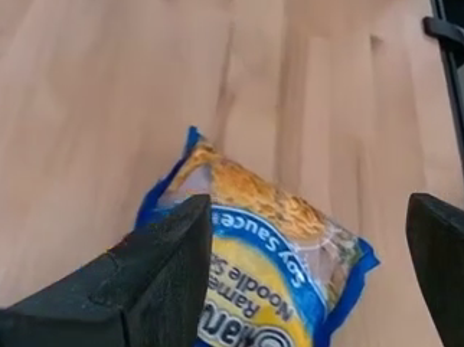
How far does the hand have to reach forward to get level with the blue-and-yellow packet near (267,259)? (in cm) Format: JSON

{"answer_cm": 10.8}

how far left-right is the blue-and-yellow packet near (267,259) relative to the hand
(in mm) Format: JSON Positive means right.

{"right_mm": -12}

